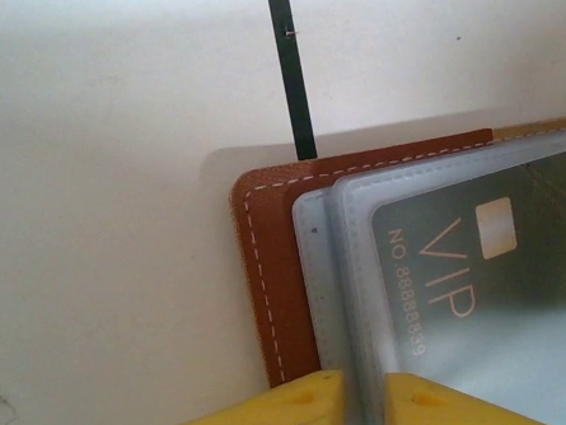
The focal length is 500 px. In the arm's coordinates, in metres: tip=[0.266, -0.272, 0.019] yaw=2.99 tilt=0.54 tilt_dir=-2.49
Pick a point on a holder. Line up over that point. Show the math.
Holder: at (270, 274)
Where the gripper would land: (363, 396)
Error right in the image ≈ -0.017 m
Error up in the image ≈ 0.023 m
Image right, in the arm's axes = (cos(yaw), sin(yaw)) = (cos(2.99), sin(2.99)) = (-0.989, 0.151)
Image up, in the arm's axes = (-sin(yaw), cos(yaw)) = (-0.151, -0.989)
Move = error right × image right + error up × image up = -0.017 × (-0.989, 0.151) + 0.023 × (-0.151, -0.989) = (0.013, -0.025) m
Target = tip + move = (0.266, -0.272) + (0.013, -0.025) = (0.279, -0.297) m
Length of the move = √(0.013² + (-0.025)²) = 0.028 m
Lined up to begin with (within 0.02 m)? 0.028 ≥ 0.02, so no
